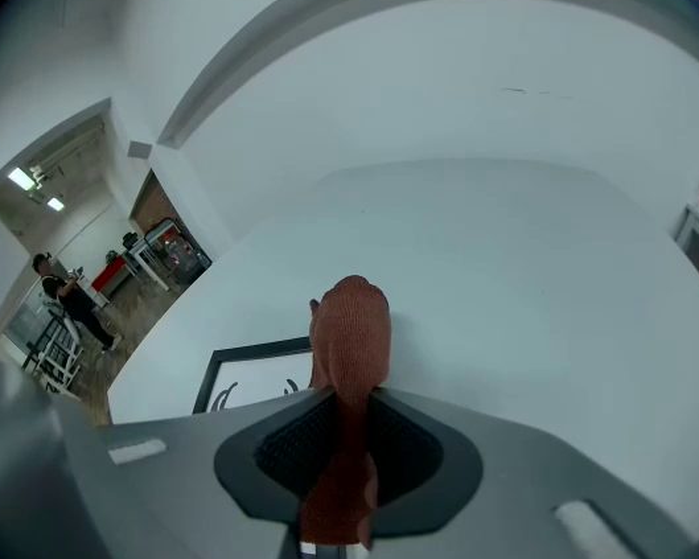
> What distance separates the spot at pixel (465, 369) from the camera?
120 millimetres
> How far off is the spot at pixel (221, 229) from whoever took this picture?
1758 millimetres
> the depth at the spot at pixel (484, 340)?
131 millimetres
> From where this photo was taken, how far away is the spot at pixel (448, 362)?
128 millimetres
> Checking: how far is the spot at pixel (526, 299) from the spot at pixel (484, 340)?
66 millimetres
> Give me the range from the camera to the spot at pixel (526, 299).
144 millimetres
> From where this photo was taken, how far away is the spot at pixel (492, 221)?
246 millimetres
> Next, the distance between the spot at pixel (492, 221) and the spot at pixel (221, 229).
2137 millimetres
